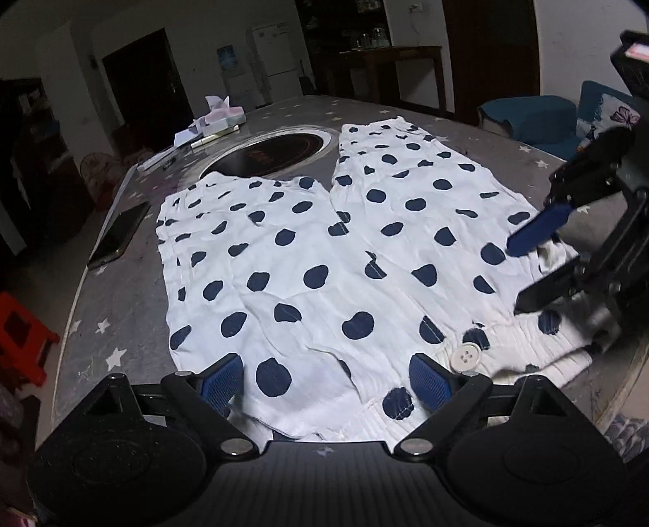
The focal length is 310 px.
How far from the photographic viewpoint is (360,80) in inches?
150.48

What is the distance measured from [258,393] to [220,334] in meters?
0.061

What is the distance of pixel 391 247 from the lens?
0.242m

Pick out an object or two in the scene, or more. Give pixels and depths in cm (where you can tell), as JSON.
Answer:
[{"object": "white button", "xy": [466, 357], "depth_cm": 14.9}, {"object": "phone", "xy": [117, 237], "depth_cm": 40.4}, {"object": "red stool", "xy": [14, 336]}, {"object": "round black cooktop", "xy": [268, 152], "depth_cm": 55.4}, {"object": "tissue box", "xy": [224, 116], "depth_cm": 75.1}, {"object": "grey star-print table", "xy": [114, 299], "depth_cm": 29.4}]

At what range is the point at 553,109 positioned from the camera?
1.023 m

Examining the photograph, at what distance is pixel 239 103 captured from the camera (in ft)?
13.863

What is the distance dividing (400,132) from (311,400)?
449 mm

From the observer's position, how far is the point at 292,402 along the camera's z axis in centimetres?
15.1

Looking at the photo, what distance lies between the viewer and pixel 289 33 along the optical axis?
3.728m

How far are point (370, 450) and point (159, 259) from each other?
345mm

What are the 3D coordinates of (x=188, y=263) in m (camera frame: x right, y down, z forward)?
(-0.136, -0.001, 0.290)

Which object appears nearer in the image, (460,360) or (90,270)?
(460,360)

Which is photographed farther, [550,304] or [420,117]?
[420,117]

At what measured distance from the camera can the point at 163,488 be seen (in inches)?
1.55

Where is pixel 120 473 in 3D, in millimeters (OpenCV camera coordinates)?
(-41, 40, 40)

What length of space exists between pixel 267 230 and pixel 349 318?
0.475 feet

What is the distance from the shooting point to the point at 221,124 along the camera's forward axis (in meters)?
0.750

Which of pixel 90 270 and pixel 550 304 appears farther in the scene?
pixel 90 270
